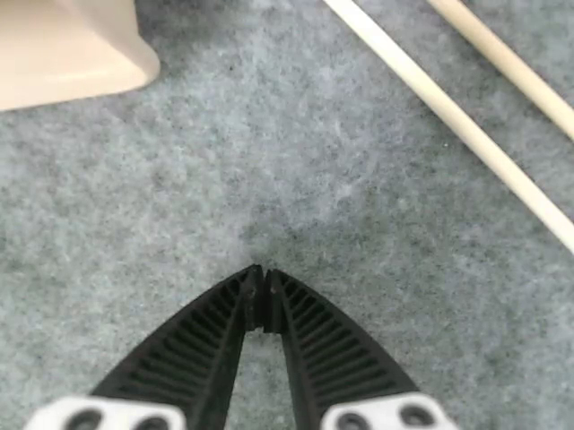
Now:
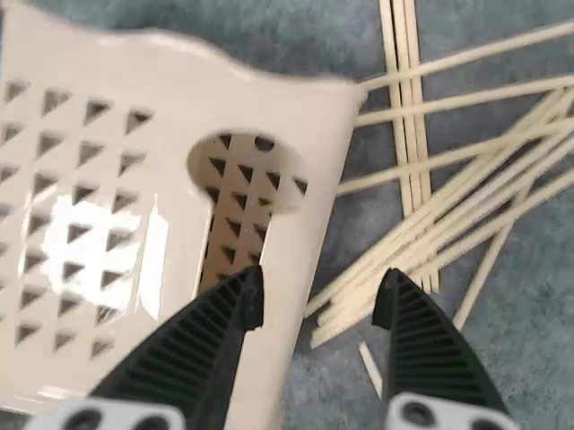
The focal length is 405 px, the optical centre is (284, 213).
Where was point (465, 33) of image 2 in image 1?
out of view
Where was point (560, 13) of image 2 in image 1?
out of view
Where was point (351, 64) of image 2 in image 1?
out of view
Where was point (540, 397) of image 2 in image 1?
out of view
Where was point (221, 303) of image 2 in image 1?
on the gripper
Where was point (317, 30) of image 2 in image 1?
out of view
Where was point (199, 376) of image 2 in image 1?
on the gripper
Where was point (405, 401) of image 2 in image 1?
on the gripper
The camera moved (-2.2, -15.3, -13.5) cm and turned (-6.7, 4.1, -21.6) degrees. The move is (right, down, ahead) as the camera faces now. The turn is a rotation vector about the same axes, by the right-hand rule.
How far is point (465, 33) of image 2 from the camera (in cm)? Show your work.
In image 1: out of view, so can't triangulate
Depth ~ 24.1 cm
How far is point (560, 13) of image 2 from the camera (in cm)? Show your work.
In image 1: out of view, so can't triangulate
Depth ~ 24.1 cm
